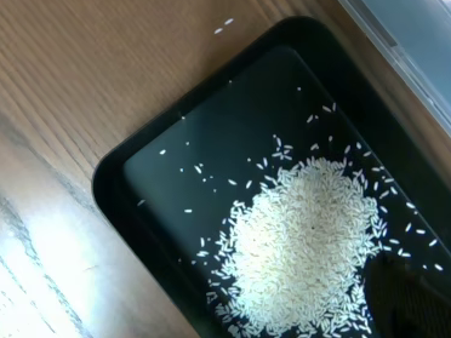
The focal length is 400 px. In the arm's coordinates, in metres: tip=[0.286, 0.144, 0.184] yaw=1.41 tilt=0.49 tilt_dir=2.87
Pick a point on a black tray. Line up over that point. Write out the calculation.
Black tray: at (291, 75)
Spot straight below the gripper: (157, 190)
Gap right in the image ≈ 0.097 m
Gap up in the image ≈ 0.086 m
Image right, in the arm's axes = (cos(yaw), sin(yaw)) = (cos(1.41), sin(1.41)) = (0.160, 0.987)
Image up, in the arm's axes = (-sin(yaw), cos(yaw)) = (-0.987, 0.160)
Move = gap right * image right + gap up * image up = 0.097 * (0.160, 0.987) + 0.086 * (-0.987, 0.160) = (-0.069, 0.109) m
Goal = tip + move = (0.286, 0.144) + (-0.069, 0.109) = (0.217, 0.253) m
Length of the move = sqrt((-0.069)^2 + 0.109^2) = 0.129 m
Lined up before the move (within 0.02 m)? 0.129 >= 0.02, so no
